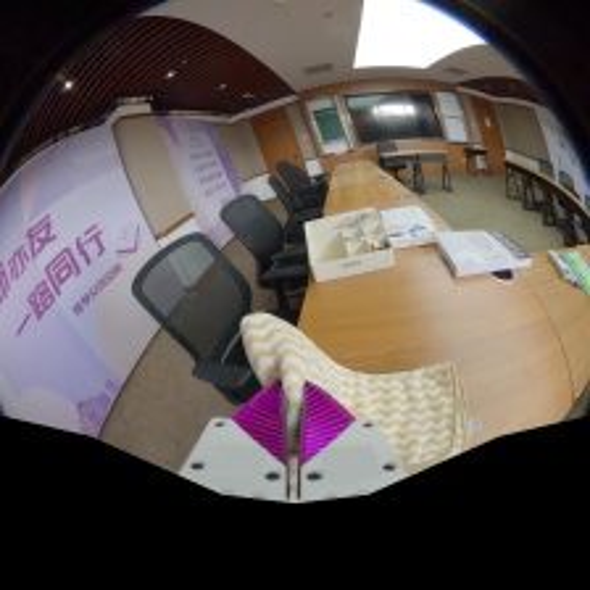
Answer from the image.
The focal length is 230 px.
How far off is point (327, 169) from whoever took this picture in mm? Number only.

4900

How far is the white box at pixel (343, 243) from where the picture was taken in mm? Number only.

623

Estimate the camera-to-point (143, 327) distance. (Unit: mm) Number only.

1974

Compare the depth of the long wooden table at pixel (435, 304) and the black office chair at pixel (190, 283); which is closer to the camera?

long wooden table

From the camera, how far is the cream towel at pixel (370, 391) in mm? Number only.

295

